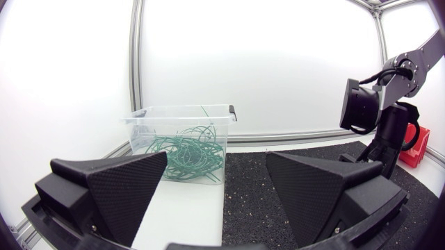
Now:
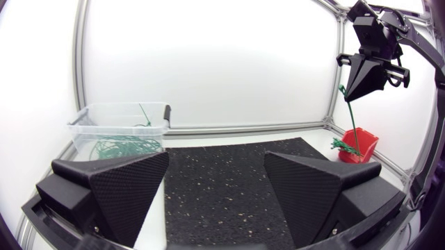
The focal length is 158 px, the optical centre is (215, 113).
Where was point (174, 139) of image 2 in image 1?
[236, 146]
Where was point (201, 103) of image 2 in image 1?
[262, 110]
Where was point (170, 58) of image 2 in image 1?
[229, 65]
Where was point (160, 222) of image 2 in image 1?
[218, 222]
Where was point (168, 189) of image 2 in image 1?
[229, 189]
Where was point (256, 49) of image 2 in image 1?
[308, 53]
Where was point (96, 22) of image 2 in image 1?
[151, 34]
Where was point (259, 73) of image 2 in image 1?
[314, 76]
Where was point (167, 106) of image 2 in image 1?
[231, 106]
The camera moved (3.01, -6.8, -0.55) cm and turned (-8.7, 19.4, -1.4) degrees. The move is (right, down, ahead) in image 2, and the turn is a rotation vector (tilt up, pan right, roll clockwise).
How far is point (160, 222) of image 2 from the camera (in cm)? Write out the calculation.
Match in image 1: (218, 222)
Lens distortion: too large to triangulate
Depth by eye ~ 25.9 cm
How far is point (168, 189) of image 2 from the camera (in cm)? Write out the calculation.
Match in image 1: (229, 189)
Lens distortion: too large to triangulate
Depth by eye ~ 34.6 cm
